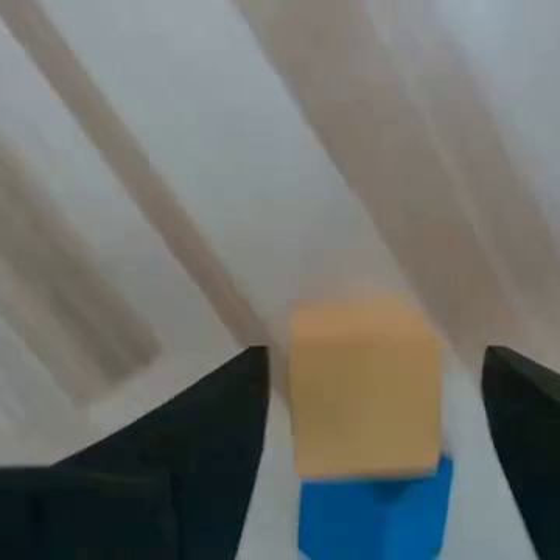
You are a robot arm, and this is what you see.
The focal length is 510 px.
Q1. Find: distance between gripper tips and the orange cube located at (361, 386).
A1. roughly 1.4 cm

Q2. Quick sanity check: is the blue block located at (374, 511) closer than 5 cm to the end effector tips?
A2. yes

